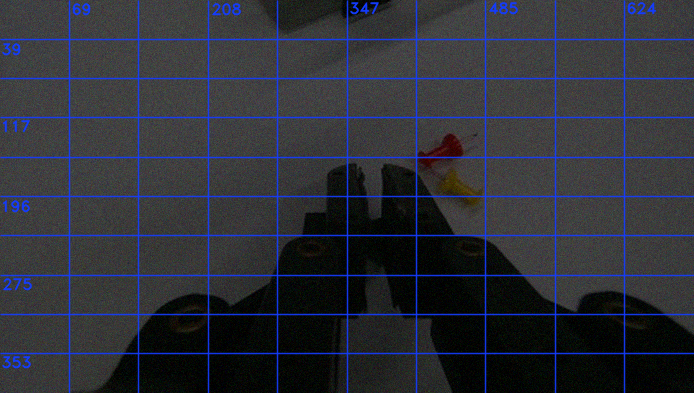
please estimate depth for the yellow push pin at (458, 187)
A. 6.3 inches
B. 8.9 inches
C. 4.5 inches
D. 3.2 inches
C
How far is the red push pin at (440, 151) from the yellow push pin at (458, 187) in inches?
0.5 inches
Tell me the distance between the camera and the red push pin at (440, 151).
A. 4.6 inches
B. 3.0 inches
A
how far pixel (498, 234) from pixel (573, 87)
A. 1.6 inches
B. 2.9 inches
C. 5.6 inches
B
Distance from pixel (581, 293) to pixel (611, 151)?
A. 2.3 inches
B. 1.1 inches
A
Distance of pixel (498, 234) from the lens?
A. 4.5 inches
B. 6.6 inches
A
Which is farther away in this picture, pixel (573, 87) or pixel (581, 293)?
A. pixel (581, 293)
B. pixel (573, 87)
B
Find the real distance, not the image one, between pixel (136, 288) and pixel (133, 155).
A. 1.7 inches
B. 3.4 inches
A
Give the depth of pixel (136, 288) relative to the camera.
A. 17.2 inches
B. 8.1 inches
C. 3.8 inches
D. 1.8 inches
C
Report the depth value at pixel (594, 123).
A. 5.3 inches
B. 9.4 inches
A
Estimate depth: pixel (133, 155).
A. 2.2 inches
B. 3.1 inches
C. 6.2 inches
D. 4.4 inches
D
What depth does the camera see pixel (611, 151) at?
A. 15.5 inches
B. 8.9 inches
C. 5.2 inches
C
